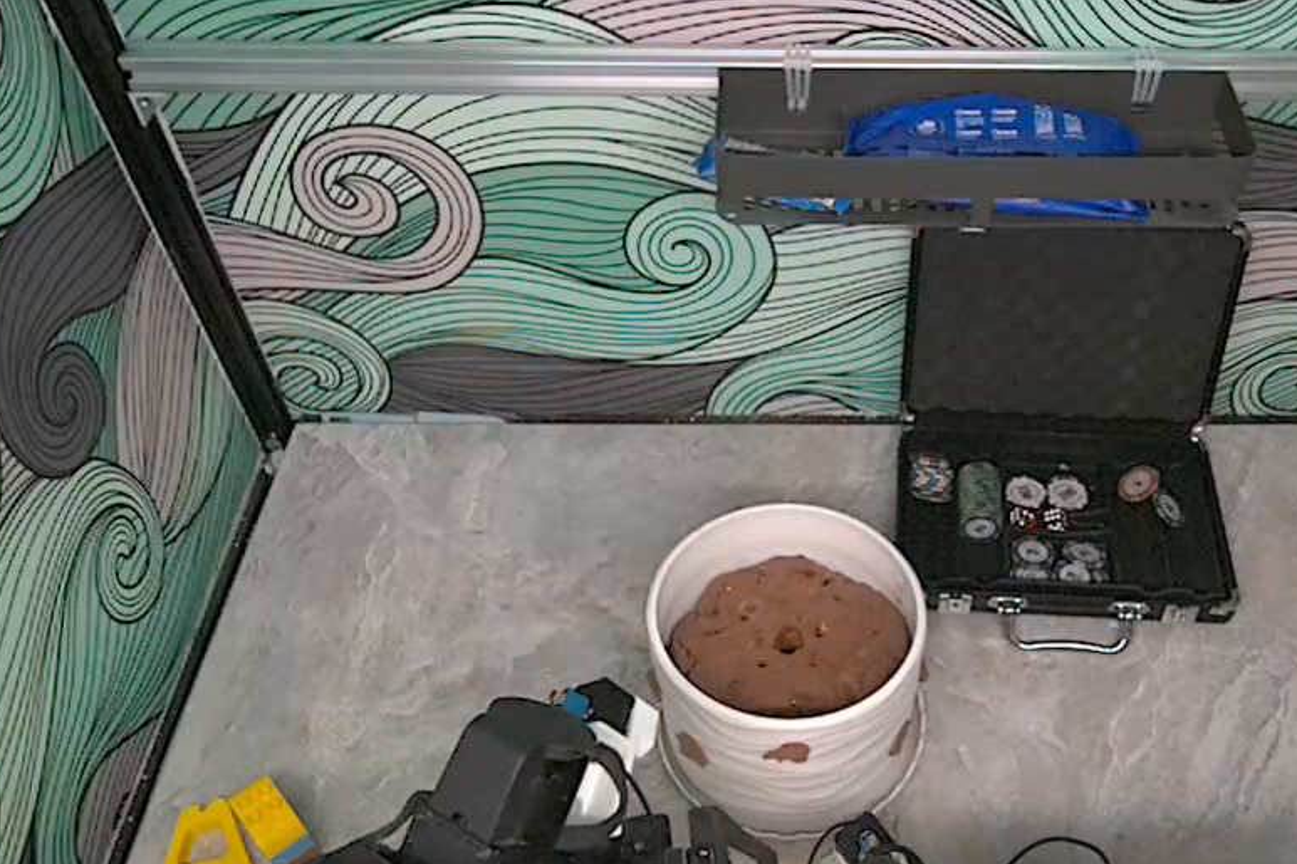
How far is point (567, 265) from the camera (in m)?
1.141
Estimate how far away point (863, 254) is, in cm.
113.0
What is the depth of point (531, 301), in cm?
117.0
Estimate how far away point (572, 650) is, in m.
1.060
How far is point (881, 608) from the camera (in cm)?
95.1
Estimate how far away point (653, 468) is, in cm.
119.8
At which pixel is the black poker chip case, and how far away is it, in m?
(1056, 465), 1.185 m
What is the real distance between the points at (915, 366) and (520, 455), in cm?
39.9
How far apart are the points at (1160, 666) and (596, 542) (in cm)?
52.1
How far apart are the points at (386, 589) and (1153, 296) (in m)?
0.745
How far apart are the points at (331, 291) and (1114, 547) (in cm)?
77.3
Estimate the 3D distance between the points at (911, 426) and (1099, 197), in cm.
34.2
